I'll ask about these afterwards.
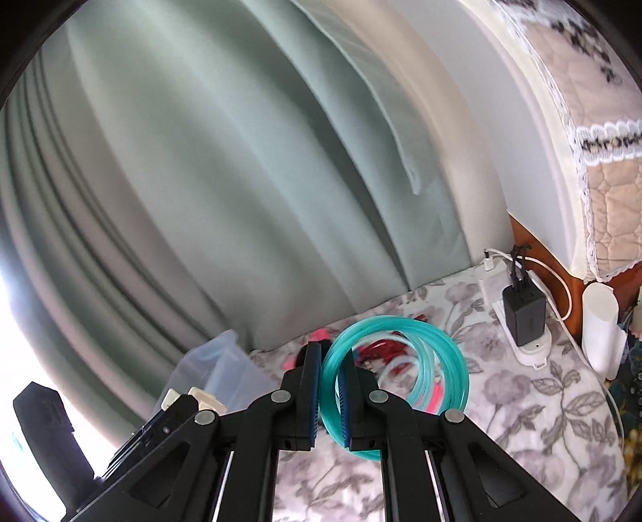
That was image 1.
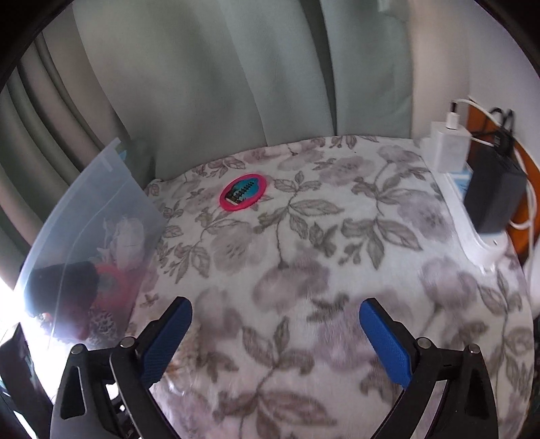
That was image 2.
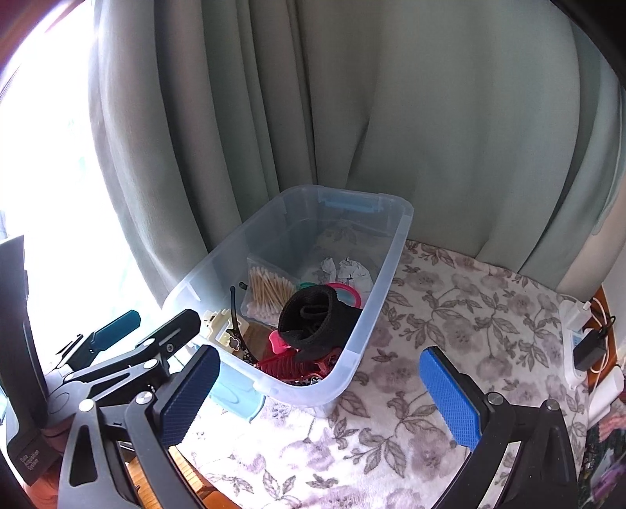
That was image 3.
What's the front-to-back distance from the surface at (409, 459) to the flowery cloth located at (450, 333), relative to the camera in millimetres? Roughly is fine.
119

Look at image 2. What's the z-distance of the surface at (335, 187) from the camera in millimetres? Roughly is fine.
233

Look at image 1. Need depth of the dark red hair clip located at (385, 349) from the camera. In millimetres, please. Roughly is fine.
358

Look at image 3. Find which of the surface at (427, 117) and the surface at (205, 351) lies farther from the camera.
surface at (427, 117)

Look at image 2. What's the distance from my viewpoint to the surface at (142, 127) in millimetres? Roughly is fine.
293

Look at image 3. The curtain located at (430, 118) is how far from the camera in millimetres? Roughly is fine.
277

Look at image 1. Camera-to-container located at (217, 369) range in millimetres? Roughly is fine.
316

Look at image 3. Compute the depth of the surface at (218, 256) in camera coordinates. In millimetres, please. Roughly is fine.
278

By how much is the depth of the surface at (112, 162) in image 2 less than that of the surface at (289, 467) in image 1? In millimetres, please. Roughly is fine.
102

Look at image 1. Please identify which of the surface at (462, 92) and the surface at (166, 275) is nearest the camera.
surface at (462, 92)

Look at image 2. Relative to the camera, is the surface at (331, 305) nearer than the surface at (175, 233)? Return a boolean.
True

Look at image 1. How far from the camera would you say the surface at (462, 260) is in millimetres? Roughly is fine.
400

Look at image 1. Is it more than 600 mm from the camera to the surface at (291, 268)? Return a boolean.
False

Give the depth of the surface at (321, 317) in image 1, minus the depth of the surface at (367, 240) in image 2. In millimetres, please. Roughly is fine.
326

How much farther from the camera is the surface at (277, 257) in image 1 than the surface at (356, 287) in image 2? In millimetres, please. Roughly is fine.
268

